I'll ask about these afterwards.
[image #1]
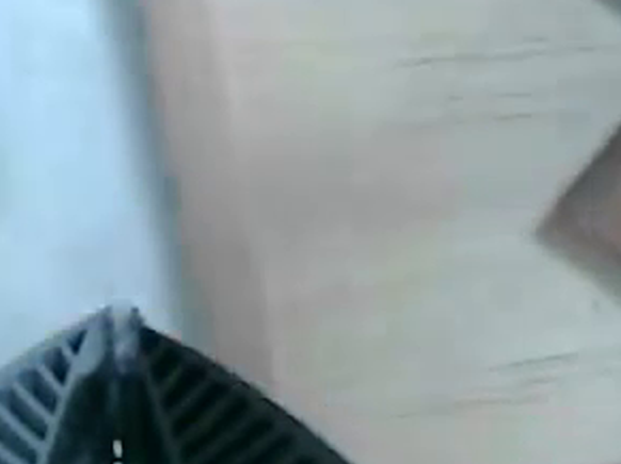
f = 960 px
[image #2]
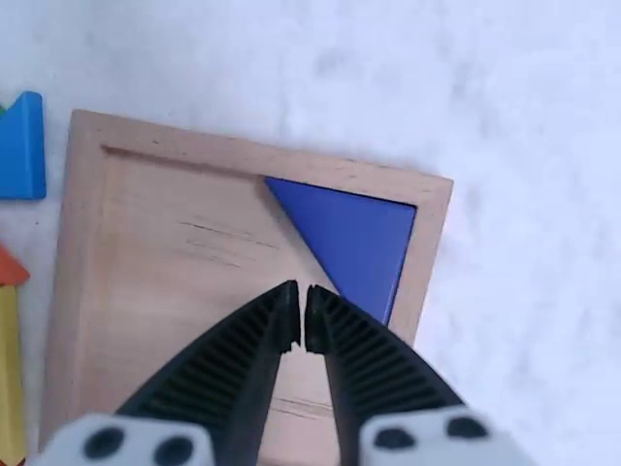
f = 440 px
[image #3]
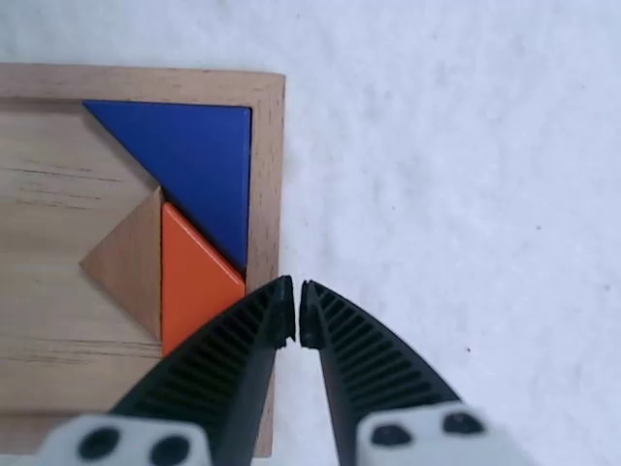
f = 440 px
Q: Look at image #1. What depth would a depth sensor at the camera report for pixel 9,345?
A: approx. 6in
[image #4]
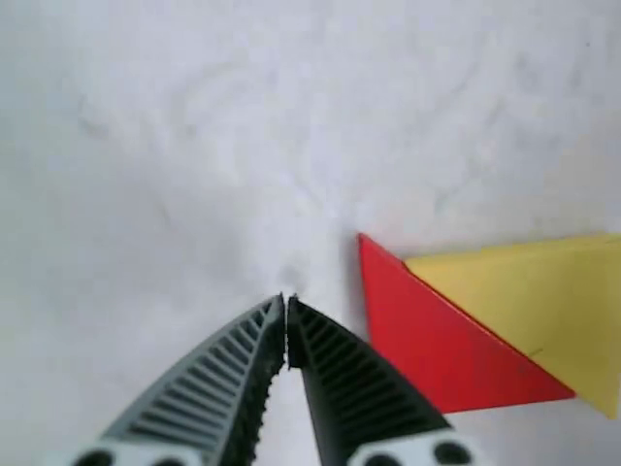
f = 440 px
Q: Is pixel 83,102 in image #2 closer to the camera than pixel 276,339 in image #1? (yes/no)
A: yes
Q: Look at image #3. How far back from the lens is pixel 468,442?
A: approx. 3in
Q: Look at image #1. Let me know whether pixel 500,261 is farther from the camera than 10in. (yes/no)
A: no
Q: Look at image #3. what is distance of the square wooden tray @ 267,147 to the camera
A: approx. 5in
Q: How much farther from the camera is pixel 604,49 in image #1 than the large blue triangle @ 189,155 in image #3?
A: 1in
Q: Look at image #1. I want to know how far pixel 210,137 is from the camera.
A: approx. 6in
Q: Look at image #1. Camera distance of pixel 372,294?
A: approx. 6in
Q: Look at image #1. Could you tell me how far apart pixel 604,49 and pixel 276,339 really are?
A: approx. 3in
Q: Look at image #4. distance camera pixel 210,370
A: approx. 4in
